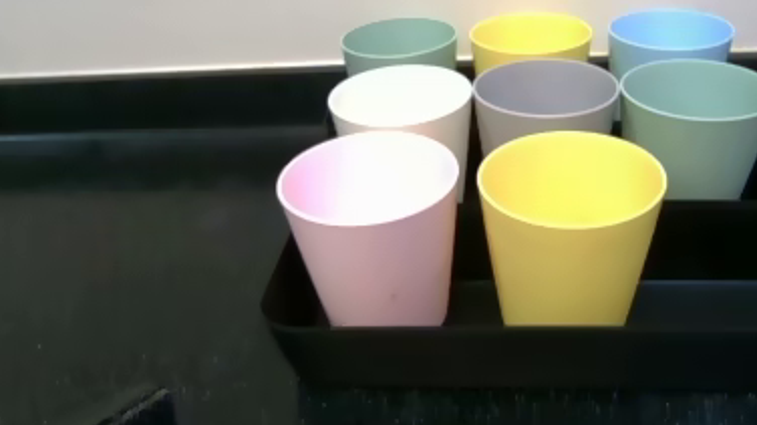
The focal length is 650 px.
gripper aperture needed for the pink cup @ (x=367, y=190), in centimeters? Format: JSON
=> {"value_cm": 6.3}
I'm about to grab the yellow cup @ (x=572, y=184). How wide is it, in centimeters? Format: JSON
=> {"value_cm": 6.1}
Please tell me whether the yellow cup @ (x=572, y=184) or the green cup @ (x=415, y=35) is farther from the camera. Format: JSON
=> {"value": "green cup"}
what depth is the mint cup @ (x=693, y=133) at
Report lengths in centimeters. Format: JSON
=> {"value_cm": 29.3}
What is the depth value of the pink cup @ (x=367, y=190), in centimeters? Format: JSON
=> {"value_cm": 28.7}
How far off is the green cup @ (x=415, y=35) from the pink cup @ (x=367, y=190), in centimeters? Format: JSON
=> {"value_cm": 17.5}
